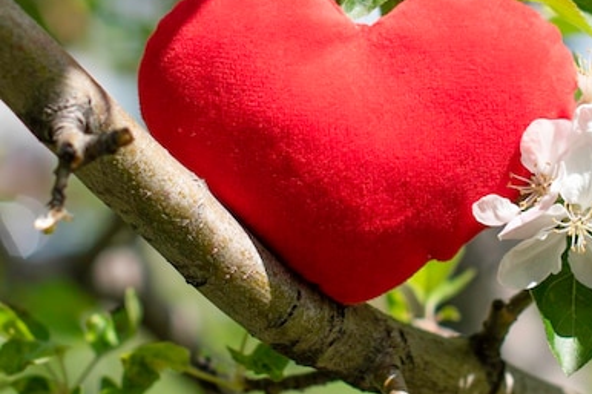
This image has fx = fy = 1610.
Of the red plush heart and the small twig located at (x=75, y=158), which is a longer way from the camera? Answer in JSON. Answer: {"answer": "red plush heart"}
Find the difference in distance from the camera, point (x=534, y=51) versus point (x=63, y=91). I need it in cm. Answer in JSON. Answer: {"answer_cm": 6.4}
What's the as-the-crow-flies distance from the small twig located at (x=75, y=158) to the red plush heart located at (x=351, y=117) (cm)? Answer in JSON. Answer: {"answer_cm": 8.5}
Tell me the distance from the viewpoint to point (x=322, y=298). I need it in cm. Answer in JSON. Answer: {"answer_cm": 43.3}
